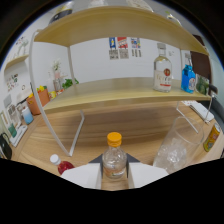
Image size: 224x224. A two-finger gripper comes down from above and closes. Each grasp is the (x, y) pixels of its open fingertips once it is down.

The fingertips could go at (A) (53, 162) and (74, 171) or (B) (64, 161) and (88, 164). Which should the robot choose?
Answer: A

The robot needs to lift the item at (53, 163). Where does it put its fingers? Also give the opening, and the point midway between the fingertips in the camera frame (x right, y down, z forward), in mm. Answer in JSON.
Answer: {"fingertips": [[56, 173], [68, 159]], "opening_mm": 41, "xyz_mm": [-92, 101, 119]}

